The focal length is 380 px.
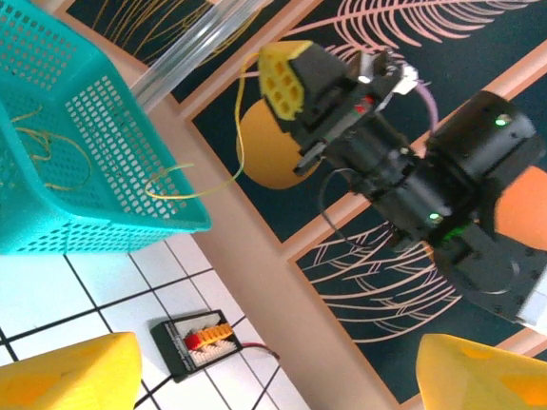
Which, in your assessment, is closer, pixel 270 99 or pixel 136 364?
pixel 136 364

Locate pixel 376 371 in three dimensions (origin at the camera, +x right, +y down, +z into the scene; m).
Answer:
(0.182, 0.294, 0.655)

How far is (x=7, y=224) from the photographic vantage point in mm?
300

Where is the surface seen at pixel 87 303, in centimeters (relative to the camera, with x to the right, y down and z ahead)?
(-18.8, 10.0, 37.3)

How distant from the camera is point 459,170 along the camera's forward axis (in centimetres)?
29.4

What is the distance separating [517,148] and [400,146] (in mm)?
87

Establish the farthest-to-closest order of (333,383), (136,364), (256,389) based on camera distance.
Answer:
(333,383)
(256,389)
(136,364)

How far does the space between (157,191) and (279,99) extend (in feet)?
0.878

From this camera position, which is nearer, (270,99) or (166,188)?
(270,99)

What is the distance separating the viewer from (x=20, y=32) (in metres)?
0.478

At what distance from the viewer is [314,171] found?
697 mm

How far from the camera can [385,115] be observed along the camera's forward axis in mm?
665

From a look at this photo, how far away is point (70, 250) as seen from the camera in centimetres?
38.1

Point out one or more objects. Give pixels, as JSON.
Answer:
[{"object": "teal basket", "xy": [113, 227]}]

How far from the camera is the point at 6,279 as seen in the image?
0.317 m

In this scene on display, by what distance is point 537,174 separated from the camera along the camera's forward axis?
1.973 ft

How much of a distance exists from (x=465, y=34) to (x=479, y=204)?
0.473 meters

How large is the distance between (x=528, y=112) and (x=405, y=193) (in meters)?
0.457
